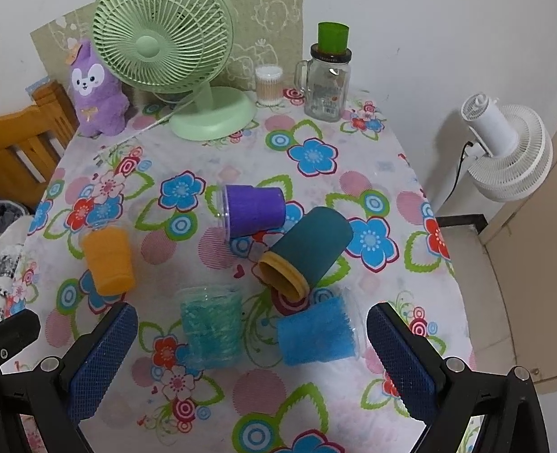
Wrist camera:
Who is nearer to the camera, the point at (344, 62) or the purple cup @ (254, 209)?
purple cup @ (254, 209)
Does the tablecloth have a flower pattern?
Yes, it does.
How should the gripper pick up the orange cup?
Grip it gently around its sides so that it doesn't get crushed.
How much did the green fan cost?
I can't tell the fan's price from the photo.
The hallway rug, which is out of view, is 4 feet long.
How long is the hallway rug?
The hallway rug is 4 feet long.
